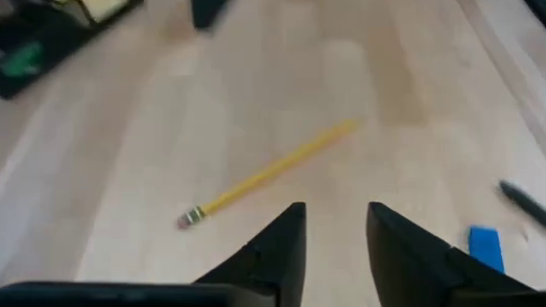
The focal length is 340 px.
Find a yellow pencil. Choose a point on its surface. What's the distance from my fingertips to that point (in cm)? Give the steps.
Where the fingertips would meet: pixel (328, 219), depth ≈ 11.0 cm
Yellow pencil: pixel (203, 210), depth ≈ 26.5 cm
Forward = object depth - fingertip depth = 26.5 - 11.0 = 15.5 cm
Right of the fingertips ≈ -8.4 cm
Down from the fingertips ≈ 2.0 cm
Total distance = sqrt(forward^2 + right^2 + down^2) = sqrt(15.5^2 + (-8.4)^2 + 2.0^2) = 17.7 cm
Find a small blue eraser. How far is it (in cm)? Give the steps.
Position in the image: (483, 235)
Edge pixels: (469, 249), (500, 249)
Size in the image = 500 - 469 = 31 px
Real size ≈ 2.4 cm
Depth = focal length * real size / size in the image = 340 * 2.4 / 31 = 26.3 cm
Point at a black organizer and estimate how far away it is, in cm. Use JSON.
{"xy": [15, 50], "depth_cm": 32.4}
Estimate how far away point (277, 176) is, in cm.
28.7
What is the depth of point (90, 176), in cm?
28.1
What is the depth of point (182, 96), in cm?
34.1
